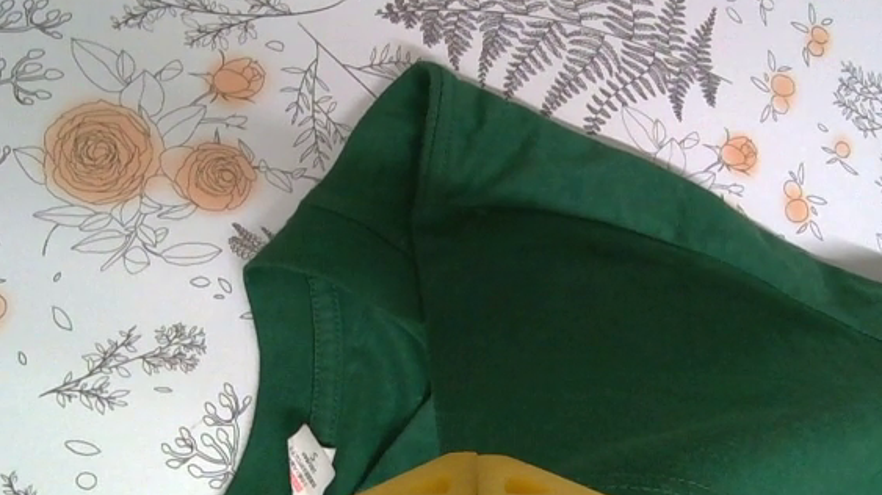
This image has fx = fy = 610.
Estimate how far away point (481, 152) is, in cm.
24.1
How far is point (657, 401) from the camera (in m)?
0.202
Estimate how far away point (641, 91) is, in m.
0.275
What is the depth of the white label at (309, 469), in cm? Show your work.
True span ≈ 1.5 cm
Edges: (291, 472), (333, 467)
Span in pixels = sqrt((333 - 291)^2 + (472 - 467)^2) = 42 px
Distance from the camera = focal length * true span / span in pixels = 610 * 1.5 / 42 = 21.8 cm
